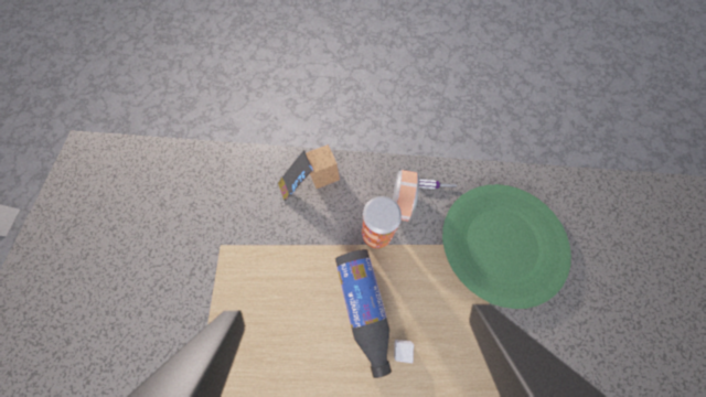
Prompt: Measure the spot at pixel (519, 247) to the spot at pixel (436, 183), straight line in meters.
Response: 0.18 m

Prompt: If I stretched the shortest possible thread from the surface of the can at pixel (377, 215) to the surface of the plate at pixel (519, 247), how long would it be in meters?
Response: 0.09 m

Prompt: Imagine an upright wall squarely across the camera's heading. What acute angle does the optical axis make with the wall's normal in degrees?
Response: 70°

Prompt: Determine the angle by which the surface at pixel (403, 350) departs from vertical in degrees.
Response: 89°

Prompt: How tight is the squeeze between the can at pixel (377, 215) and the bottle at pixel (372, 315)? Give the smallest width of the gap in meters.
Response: 0.01 m

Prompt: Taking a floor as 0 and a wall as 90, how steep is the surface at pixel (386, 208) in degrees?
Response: 0°

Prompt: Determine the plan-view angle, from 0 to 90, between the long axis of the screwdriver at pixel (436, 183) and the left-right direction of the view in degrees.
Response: 5°

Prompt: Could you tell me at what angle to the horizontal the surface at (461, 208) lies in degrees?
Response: 11°

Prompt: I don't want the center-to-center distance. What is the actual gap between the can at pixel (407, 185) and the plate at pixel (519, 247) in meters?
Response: 0.06 m

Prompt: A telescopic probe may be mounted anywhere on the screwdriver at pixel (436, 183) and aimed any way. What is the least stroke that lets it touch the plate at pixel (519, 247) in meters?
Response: 0.02 m

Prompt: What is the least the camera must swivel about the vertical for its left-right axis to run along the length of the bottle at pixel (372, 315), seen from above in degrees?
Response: 75°

